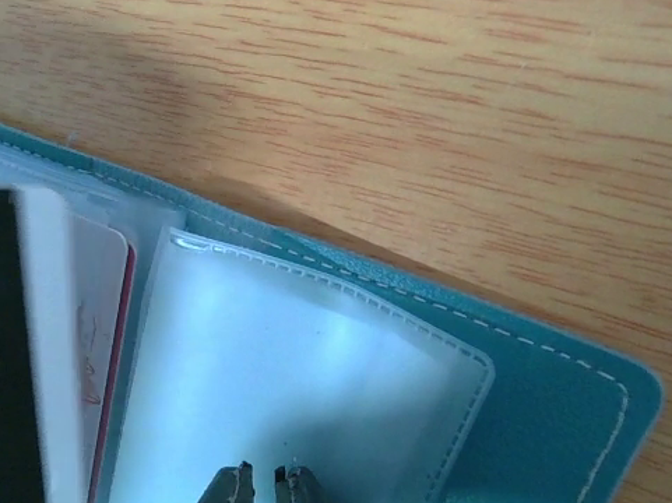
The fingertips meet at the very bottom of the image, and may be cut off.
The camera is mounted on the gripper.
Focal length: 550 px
**If I wanted my jaws lined up with the card holder located at (570, 407), how far would I slide sideways?
A) 1.6 inches left
B) 1.6 inches right**
B

**wrist view, how much up or down to line the jaws with the card holder located at (570, 407)?
A) 1.1 inches down
B) 1.1 inches up**
B

